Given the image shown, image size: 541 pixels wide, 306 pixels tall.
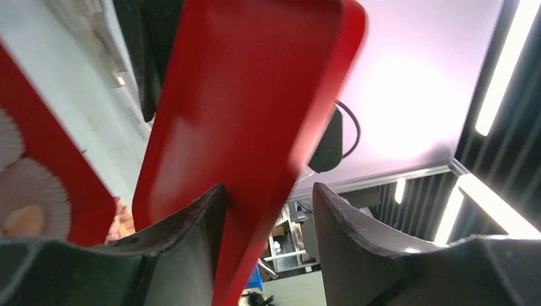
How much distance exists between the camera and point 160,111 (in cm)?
23.6

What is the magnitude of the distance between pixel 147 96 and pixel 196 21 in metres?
0.087

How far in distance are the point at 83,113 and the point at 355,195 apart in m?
1.040

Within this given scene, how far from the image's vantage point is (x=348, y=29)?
0.317ft

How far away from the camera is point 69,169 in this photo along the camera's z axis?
0.815 feet

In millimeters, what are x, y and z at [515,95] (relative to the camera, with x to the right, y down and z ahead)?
(1768, -420, 1978)

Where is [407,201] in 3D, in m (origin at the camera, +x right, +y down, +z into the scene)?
(1.983, 0.697, 3.995)

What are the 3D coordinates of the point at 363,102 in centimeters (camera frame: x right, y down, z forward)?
(29.5, -16.5, 88.3)

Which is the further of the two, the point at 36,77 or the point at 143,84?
the point at 36,77

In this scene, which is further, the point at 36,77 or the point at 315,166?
the point at 315,166

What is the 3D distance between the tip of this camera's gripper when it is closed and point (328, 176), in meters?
0.939

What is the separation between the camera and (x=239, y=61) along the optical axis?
145 millimetres

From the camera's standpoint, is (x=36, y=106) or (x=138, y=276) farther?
(x=36, y=106)

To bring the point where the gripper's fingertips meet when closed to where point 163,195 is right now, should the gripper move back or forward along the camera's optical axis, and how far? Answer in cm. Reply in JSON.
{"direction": "forward", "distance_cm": 8.1}

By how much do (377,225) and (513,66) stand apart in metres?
2.409

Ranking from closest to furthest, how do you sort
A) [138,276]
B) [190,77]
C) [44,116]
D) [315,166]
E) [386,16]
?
[138,276]
[190,77]
[44,116]
[315,166]
[386,16]

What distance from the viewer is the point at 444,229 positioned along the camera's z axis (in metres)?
3.202

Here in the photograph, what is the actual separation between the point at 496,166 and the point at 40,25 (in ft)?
9.744

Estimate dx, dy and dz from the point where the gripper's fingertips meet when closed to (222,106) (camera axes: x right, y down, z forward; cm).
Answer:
(-2.6, -4.5, 0.8)

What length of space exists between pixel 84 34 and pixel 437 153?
1.141 m

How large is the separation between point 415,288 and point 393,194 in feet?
15.146

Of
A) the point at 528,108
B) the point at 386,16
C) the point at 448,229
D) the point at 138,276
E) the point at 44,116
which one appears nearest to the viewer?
the point at 138,276

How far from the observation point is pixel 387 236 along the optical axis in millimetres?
74

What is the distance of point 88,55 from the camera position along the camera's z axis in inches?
15.54

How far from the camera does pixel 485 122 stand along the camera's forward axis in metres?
2.226

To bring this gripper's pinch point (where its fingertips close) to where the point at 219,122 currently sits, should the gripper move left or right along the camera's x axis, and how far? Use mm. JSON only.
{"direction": "left", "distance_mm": 28}

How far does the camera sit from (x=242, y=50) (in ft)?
0.472
